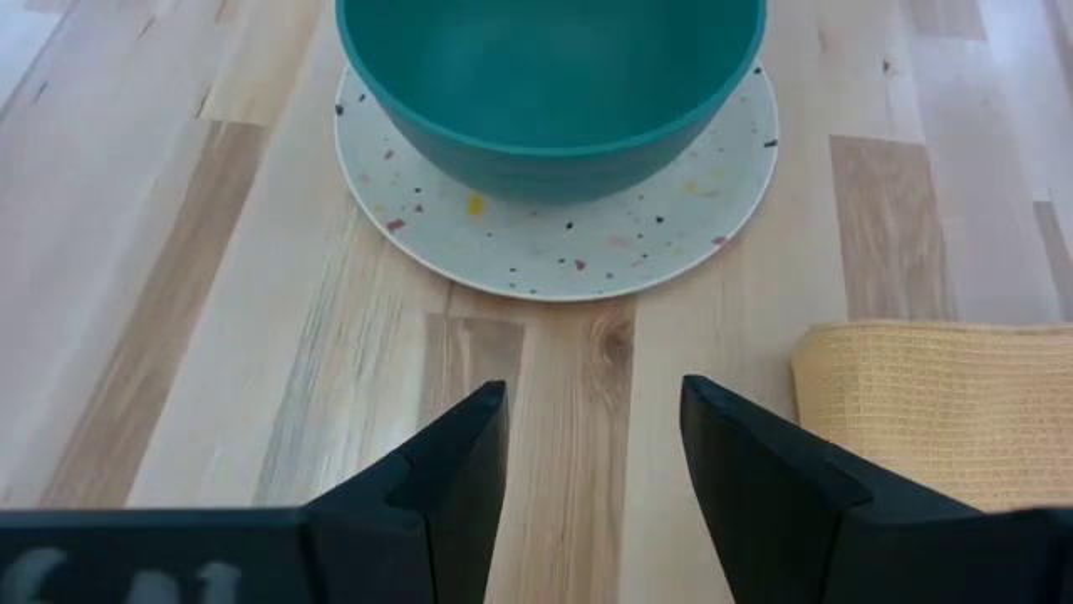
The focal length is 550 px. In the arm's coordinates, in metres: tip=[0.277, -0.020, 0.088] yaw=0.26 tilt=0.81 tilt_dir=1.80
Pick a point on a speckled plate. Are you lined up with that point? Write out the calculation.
Speckled plate: at (554, 244)
Going straight down, the gripper lands at: (561, 478)
Offset right in the picture: about -0.003 m
Offset up in the picture: about 0.095 m
Picture right, in the arm's axes = (cos(yaw), sin(yaw)) = (cos(0.26), sin(0.26)) = (0.966, 0.257)
Picture up, in the arm's axes = (-sin(yaw), cos(yaw)) = (-0.257, 0.966)
Move = offset right * picture right + offset up * picture up = -0.003 * (0.966, 0.257) + 0.095 * (-0.257, 0.966) = (-0.027, 0.091) m
Target = tip + move = (0.277, -0.020) + (-0.027, 0.091) = (0.250, 0.071) m
Length of the move = sqrt((-0.027)^2 + 0.091^2) = 0.095 m
Lined up (within 0.02 m)? 0.095 >= 0.02, so no
